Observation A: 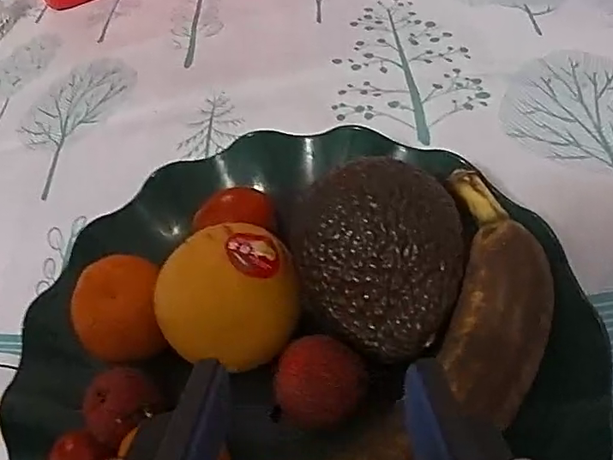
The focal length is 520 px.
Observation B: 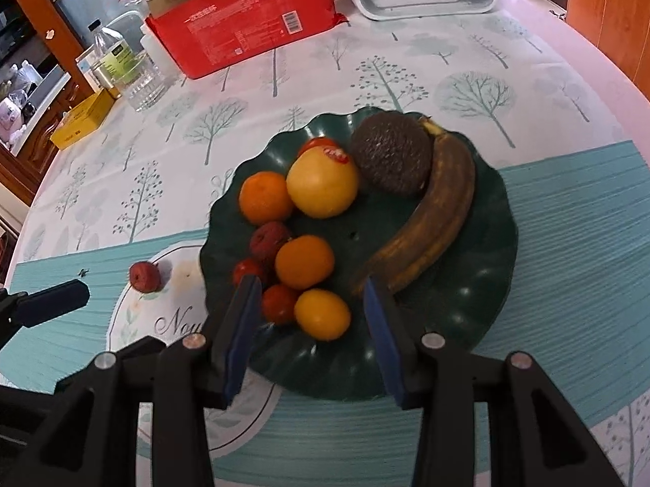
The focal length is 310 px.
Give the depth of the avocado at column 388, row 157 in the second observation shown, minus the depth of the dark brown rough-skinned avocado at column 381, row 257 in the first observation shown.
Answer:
4.3cm
